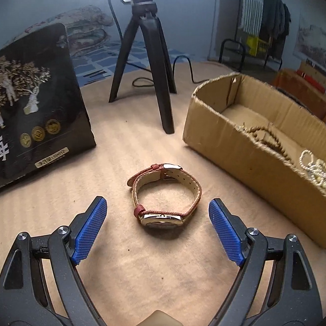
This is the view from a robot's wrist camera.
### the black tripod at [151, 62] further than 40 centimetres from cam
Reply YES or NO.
NO.

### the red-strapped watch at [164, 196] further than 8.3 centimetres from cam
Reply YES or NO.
YES.

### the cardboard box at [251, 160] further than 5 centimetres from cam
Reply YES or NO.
YES.

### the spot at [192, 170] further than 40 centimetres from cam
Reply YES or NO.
NO.

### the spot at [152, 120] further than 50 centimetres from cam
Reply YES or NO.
NO.

